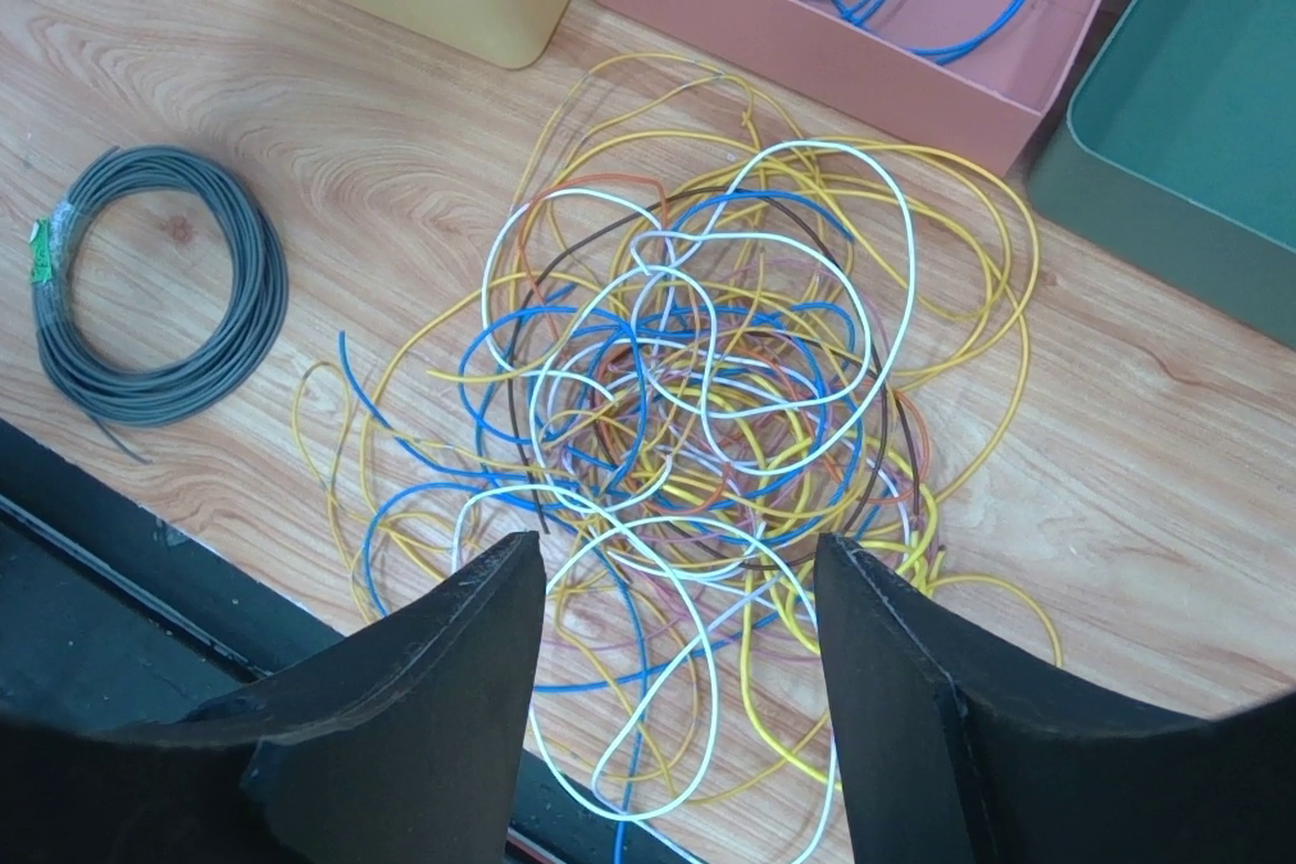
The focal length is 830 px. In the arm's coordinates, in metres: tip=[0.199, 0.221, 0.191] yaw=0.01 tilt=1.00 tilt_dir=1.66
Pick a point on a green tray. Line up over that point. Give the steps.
Green tray: pixel (1273, 162)
Spot straight below the gripper: (736, 554)
Offset right in the image ~ 0.202 m
Offset up in the image ~ 0.145 m
Image right, in the arm's axes = (cos(yaw), sin(yaw)) = (cos(0.01), sin(0.01)) = (1.000, 0.010)
Image up, in the arm's axes = (-sin(yaw), cos(yaw)) = (-0.010, 1.000)
Move = offset right * image right + offset up * image up = 0.202 * (1.000, 0.010) + 0.145 * (-0.010, 1.000) = (0.201, 0.147) m
New position = tip + move = (0.199, 0.221) + (0.201, 0.147) = (0.400, 0.368) m
Length of the move = sqrt(0.201**2 + 0.147**2) = 0.249 m
Already lined up (within 0.02 m)? 0.249 >= 0.02, so no
